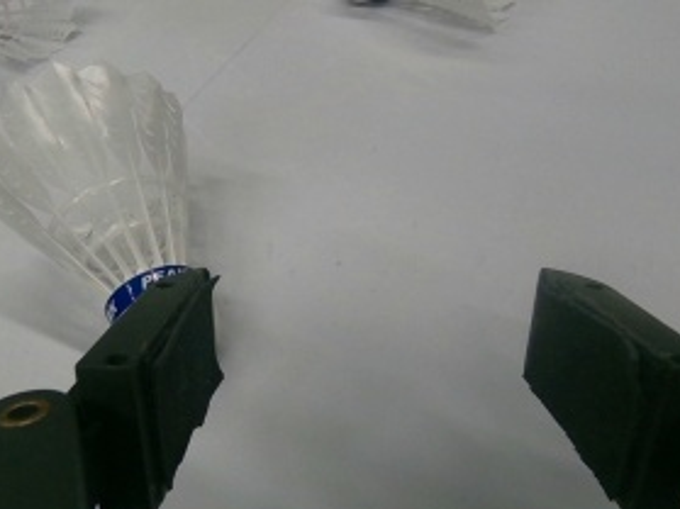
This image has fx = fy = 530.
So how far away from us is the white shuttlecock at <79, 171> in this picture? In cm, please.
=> 13.4 centimetres or so.
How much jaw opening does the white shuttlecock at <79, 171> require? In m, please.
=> Roughly 0.057 metres.
